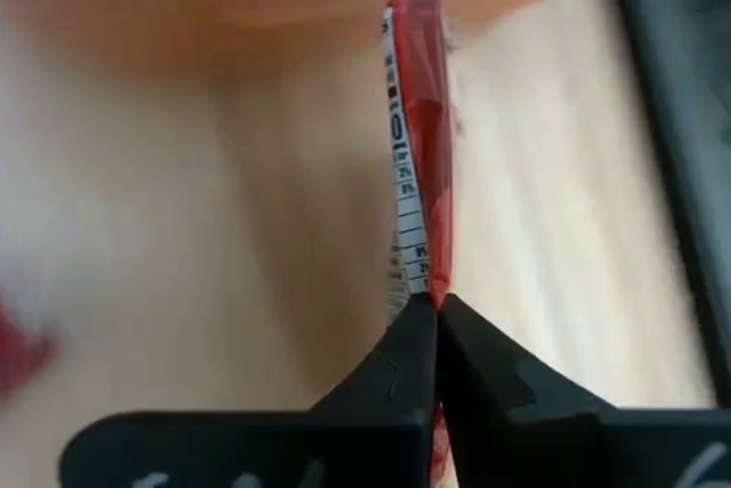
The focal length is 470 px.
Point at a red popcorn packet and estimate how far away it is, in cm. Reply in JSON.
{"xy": [413, 25], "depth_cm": 10.9}
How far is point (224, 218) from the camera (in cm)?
17.0
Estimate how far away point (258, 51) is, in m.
0.186
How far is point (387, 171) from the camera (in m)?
0.210
